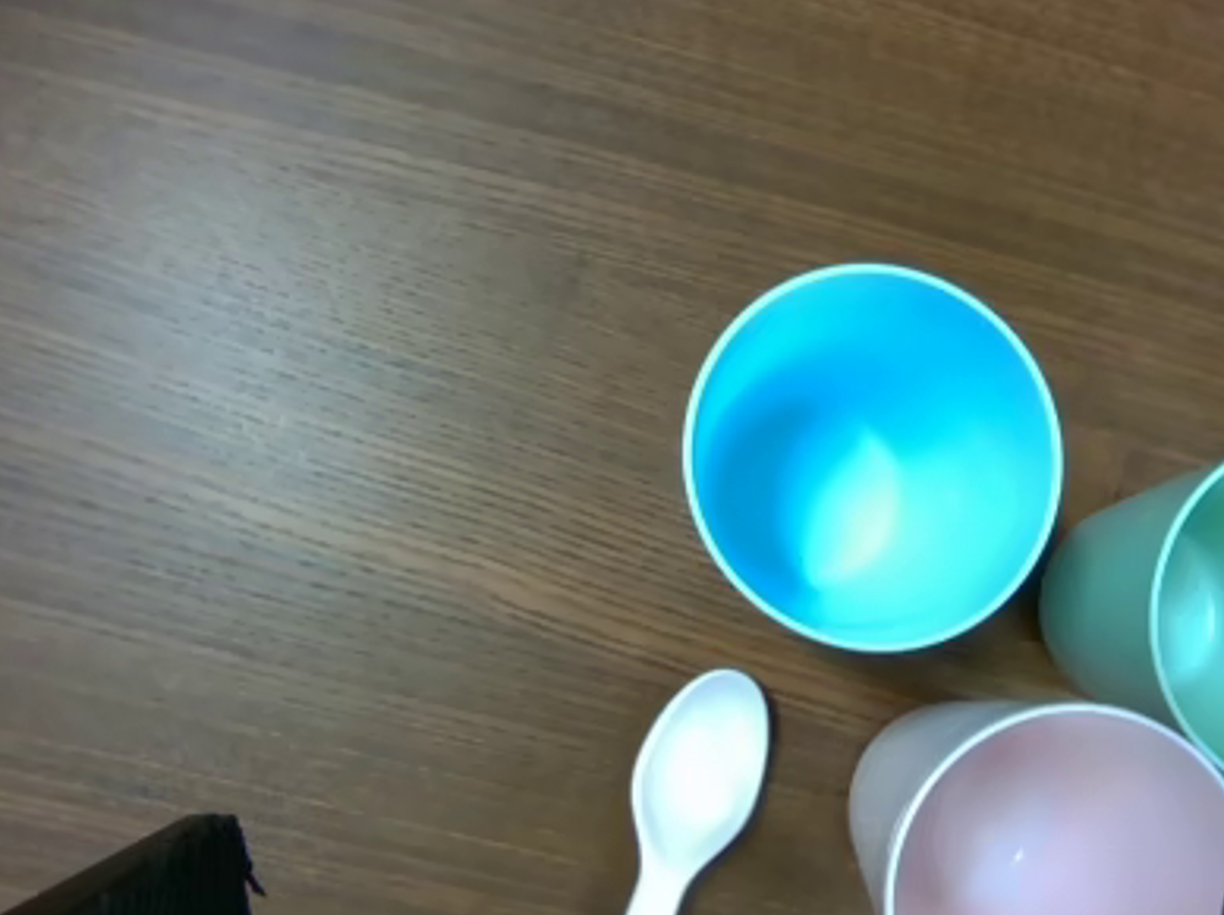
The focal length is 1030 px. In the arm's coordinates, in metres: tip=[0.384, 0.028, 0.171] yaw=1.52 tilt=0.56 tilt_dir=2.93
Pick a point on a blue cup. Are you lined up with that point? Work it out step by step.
Blue cup: at (870, 457)
Going straight down, the gripper lands at: (673, 697)
Error right in the picture ≈ 0.054 m
Error up in the picture ≈ 0.065 m
Picture right, in the arm's axes = (cos(yaw), sin(yaw)) = (cos(1.52), sin(1.52)) = (0.051, 0.999)
Picture up, in the arm's axes = (-sin(yaw), cos(yaw)) = (-0.999, 0.051)
Move = error right * picture right + error up * picture up = 0.054 * (0.051, 0.999) + 0.065 * (-0.999, 0.051) = (-0.062, 0.057) m
Target = tip + move = (0.384, 0.028) + (-0.062, 0.057) = (0.322, 0.085) m
Length of the move = sqrt((-0.062)^2 + 0.057^2) = 0.084 m
Lined up (within 0.02 m)? 0.084 >= 0.02, so no
